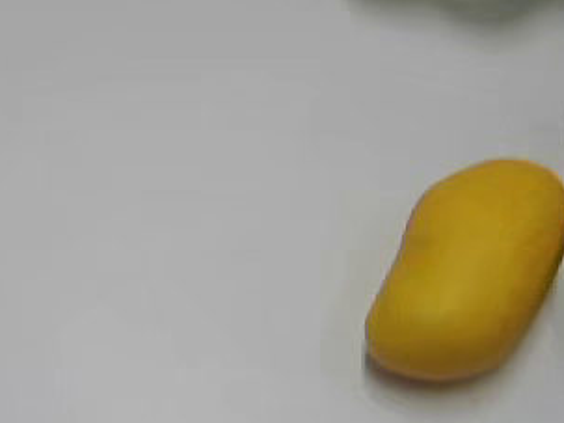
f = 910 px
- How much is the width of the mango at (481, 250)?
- 6.1 centimeters.
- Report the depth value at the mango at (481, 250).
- 36.4 centimeters.
